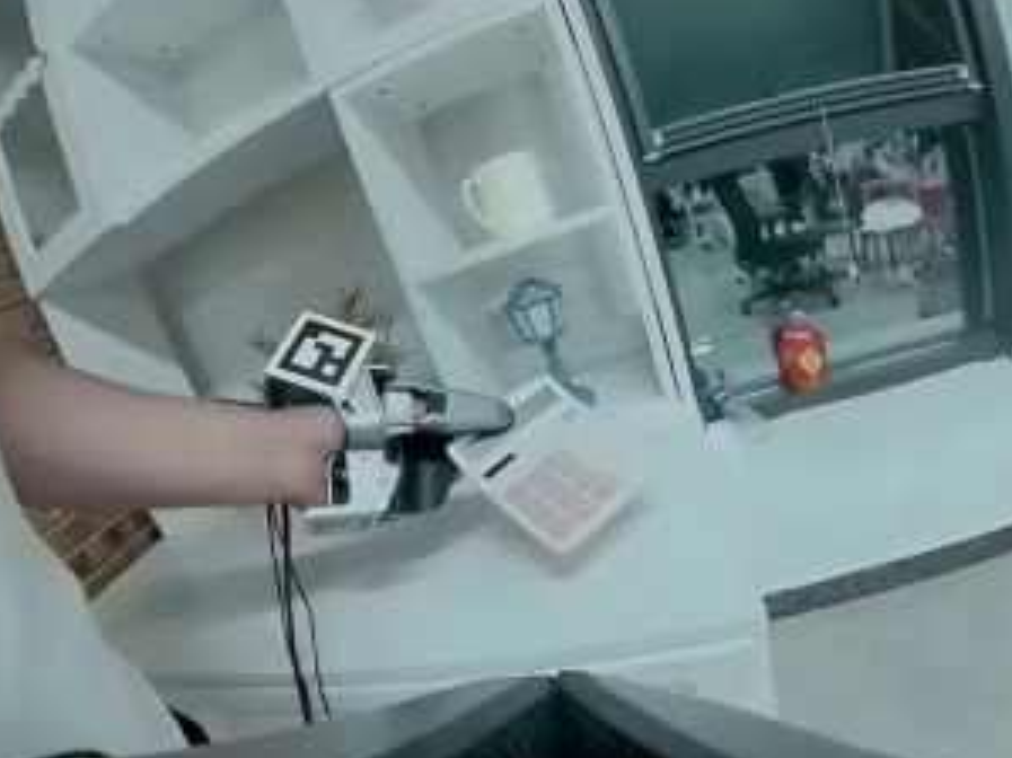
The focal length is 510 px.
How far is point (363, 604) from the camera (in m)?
0.46
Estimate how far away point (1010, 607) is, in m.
0.94
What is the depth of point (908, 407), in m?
1.13
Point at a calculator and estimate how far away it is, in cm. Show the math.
Location: (556, 472)
Edge pixels: (500, 510), (594, 417)
Apparent size = sqrt((594 - 500)^2 + (510 - 417)^2) = 132 px
True size ≈ 11.2 cm
Depth = focal length * true size / apparent size = 510 * 11.2 / 132 = 43.3 cm
